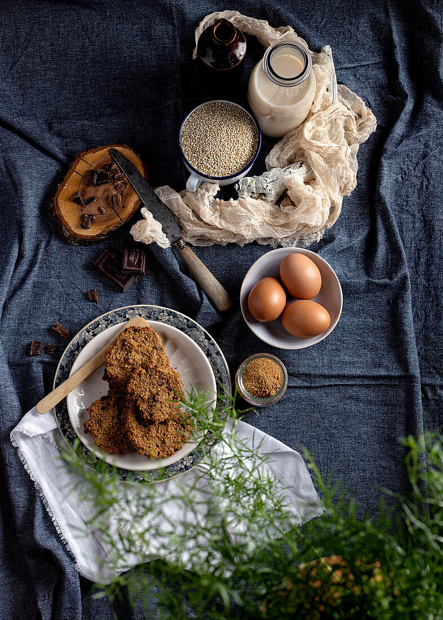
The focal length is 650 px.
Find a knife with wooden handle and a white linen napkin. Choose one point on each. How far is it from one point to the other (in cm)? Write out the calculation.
Knife with wooden handle: pixel (173, 233), depth ~ 84.8 cm
White linen napkin: pixel (80, 509), depth ~ 80.7 cm
Offset across the image ~ 36.6 cm
Depth offset = 84.8 - 80.7 = 4.1 cm
Total distance = sqrt(offset across the image**2 + depth offset**2) = sqrt(36.6**2 + 4.1**2) = 36.8 cm
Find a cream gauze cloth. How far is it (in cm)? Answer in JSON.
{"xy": [294, 152], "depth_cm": 85.6}
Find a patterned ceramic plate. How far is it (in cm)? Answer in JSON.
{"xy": [165, 320], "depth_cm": 83.1}
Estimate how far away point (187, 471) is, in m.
0.806
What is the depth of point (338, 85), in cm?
87.0
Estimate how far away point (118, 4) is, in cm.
86.2
